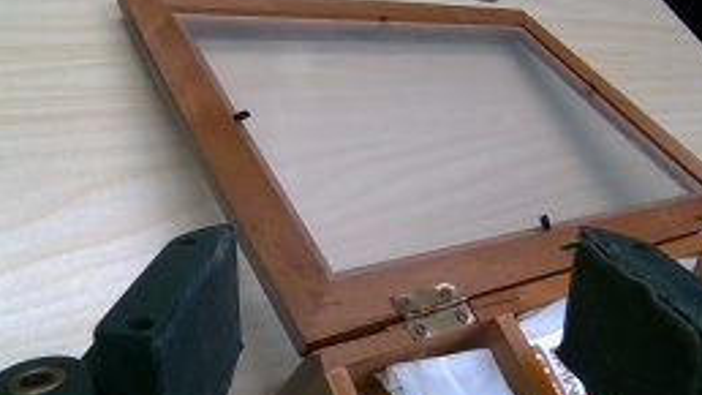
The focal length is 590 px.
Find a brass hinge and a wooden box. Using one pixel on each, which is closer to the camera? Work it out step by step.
Brass hinge: pixel (433, 311), depth ~ 17.8 cm
Wooden box: pixel (417, 143), depth ~ 29.8 cm
Comparison: 17.8 < 29.8
Closer: brass hinge
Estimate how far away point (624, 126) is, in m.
0.325
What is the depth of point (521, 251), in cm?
21.2
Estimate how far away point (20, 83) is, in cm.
22.6
